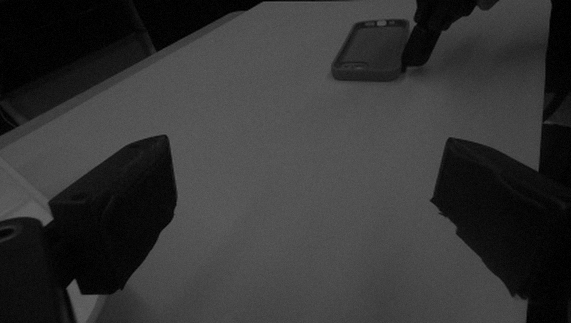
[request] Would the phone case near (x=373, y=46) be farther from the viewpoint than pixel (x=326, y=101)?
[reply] Yes.
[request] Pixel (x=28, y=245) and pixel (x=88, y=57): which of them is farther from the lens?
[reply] Pixel (x=88, y=57).
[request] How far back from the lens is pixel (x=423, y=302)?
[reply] Roughly 5.9 in.
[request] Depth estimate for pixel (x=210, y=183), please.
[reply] Roughly 9.6 in.
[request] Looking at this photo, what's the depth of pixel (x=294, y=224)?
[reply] Roughly 7.9 in.
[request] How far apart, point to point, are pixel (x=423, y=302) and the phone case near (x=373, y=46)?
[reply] Roughly 12.9 in.
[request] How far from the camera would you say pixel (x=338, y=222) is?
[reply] Roughly 7.7 in.
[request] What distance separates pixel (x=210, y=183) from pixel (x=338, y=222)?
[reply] Roughly 4.4 in.
